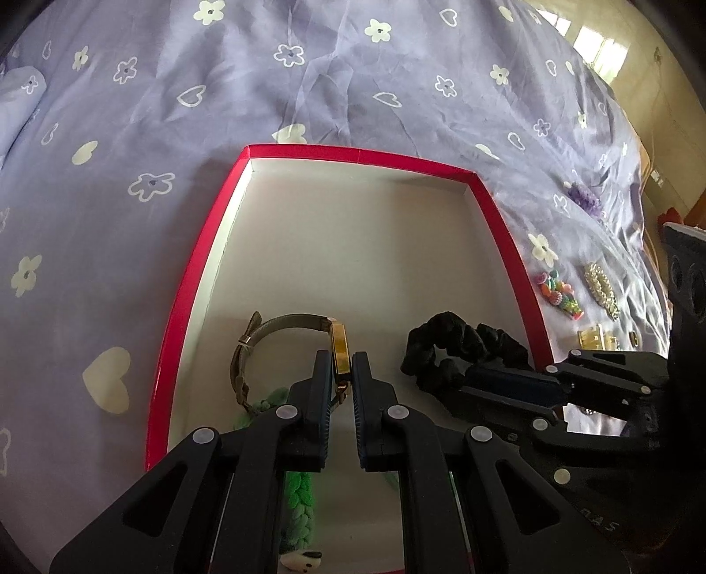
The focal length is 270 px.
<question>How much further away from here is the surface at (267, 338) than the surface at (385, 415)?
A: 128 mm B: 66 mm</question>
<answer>B</answer>
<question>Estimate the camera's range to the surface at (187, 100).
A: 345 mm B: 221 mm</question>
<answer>B</answer>
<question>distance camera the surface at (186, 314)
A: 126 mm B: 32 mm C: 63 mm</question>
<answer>A</answer>
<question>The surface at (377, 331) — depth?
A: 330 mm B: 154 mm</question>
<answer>B</answer>
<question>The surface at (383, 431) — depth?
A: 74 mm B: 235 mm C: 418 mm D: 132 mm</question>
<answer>A</answer>
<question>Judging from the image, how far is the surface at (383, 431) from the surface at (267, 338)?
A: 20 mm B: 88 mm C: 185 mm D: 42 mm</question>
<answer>B</answer>
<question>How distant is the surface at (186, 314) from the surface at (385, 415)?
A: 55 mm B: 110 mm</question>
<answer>B</answer>
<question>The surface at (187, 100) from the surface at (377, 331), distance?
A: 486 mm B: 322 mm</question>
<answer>B</answer>
